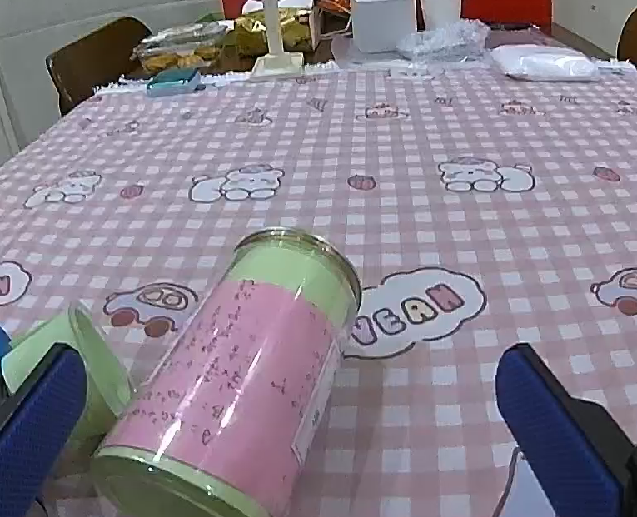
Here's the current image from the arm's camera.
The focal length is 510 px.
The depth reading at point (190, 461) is 13.9 centimeters.
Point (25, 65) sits 122.4 centimeters from the camera.
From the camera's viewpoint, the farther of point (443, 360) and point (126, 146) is point (126, 146).
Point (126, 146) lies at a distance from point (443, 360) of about 41.9 centimeters.
